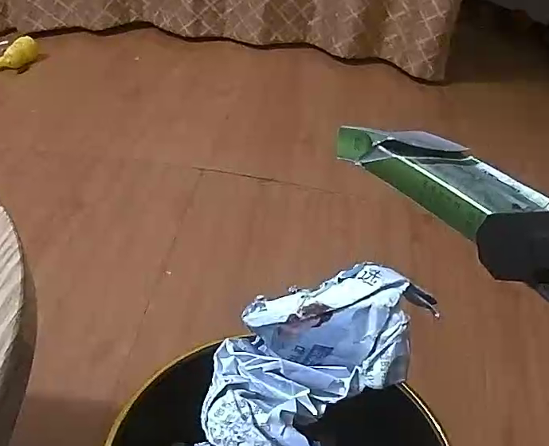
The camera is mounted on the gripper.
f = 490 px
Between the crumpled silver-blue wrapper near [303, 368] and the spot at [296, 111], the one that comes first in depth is the crumpled silver-blue wrapper near [303, 368].
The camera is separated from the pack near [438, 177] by 150 mm.
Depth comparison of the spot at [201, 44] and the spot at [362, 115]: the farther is the spot at [201, 44].
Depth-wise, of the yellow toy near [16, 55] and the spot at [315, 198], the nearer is the spot at [315, 198].
